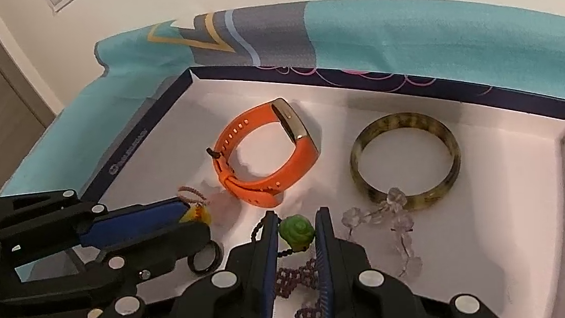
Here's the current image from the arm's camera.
[request] What's the grasp width for the orange watch?
[reply] 5.8 cm.
[request] Estimate how far from the lens the green bead is.
[reply] 12.5 cm.
[request] Estimate the camera's range to the orange watch.
[reply] 16.9 cm.
